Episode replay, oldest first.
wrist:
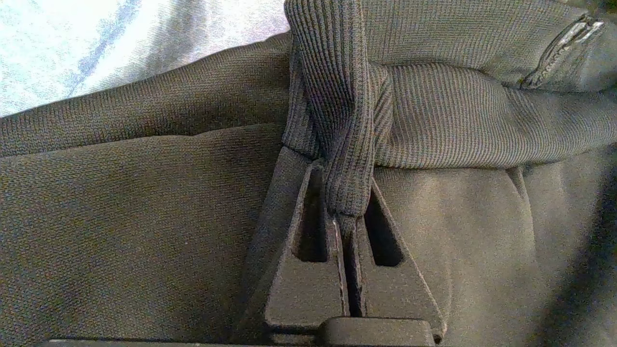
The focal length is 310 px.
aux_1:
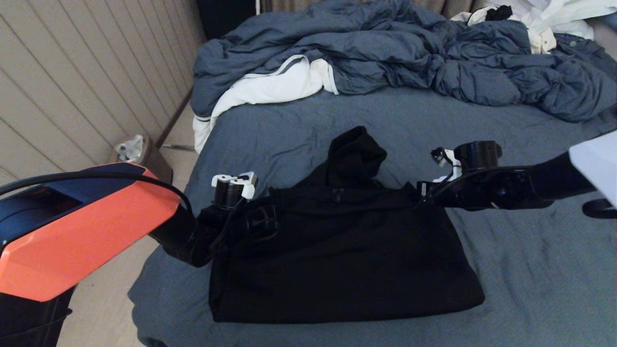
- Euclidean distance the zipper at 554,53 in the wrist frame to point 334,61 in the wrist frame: 156 millimeters
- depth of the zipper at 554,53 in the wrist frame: 173 millimeters
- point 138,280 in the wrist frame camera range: 85 millimeters
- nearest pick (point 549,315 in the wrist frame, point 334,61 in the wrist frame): Point 334,61 in the wrist frame
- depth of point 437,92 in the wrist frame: 145 millimeters
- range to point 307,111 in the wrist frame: 110 millimeters
